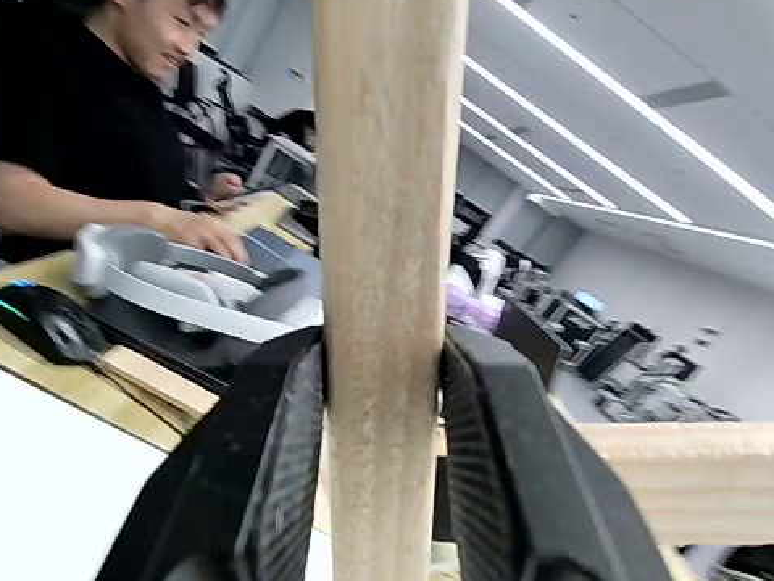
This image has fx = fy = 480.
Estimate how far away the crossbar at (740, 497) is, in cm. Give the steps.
Actual span ≈ 2.9 cm
Opposite edges: (739, 424), (741, 543)
Apparent span = √((741 − 739)² + (543 − 424)²) = 119 px
Depth = focal length × actual span / apparent span = 480 × 2.9 / 119 = 11.7 cm
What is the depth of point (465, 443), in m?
0.07
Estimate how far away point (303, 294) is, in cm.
54.6
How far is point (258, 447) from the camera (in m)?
0.06
